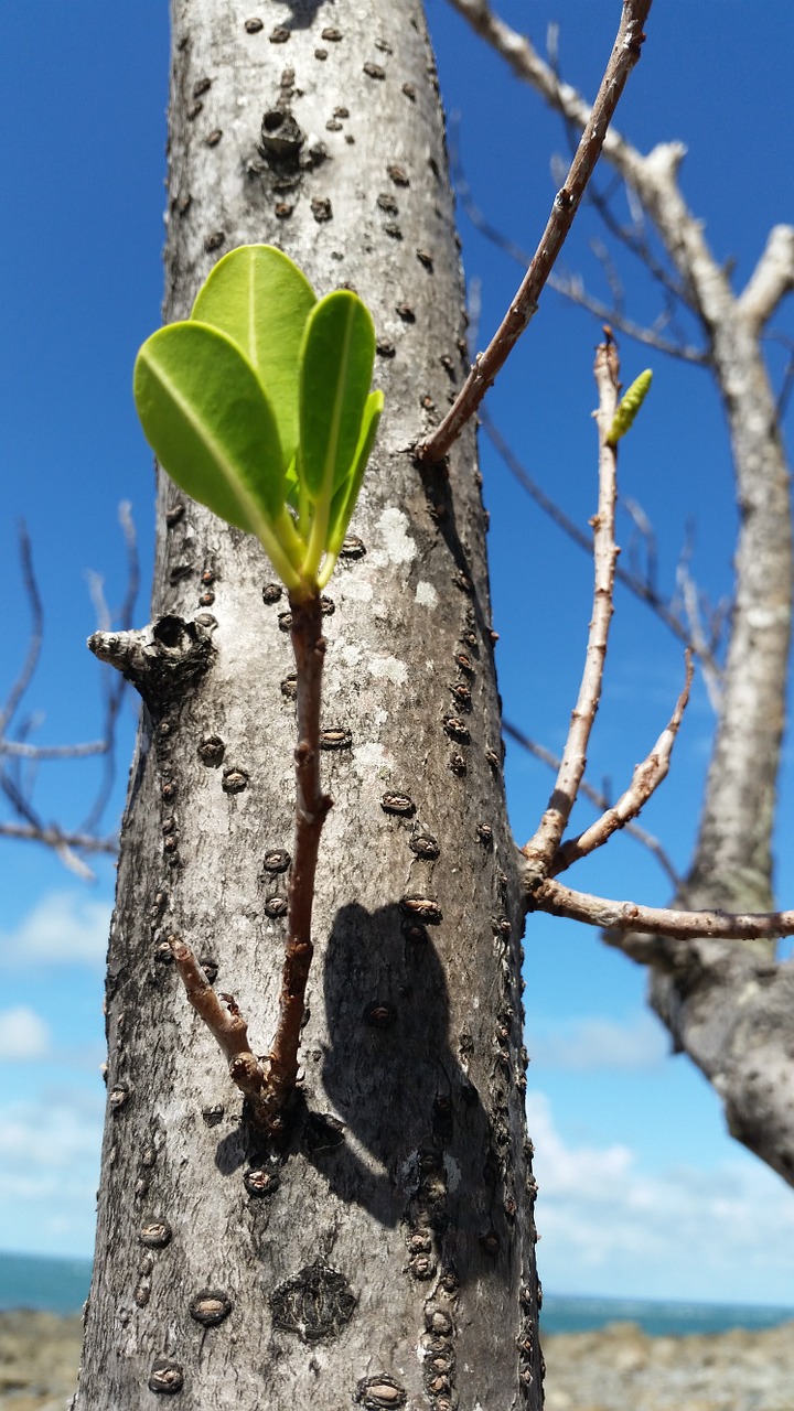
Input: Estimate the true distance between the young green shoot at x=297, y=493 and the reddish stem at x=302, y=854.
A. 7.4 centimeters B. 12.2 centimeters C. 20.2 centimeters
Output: A
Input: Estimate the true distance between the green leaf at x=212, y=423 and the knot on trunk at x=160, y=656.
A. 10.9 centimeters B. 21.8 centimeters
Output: A
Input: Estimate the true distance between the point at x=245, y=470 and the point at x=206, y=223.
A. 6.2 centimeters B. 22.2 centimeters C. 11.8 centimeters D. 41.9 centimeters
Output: B
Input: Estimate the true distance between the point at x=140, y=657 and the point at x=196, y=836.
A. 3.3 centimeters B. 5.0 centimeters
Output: B
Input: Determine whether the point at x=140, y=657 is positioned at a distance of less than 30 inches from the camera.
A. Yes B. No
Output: A
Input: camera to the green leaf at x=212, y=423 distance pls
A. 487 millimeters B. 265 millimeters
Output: B
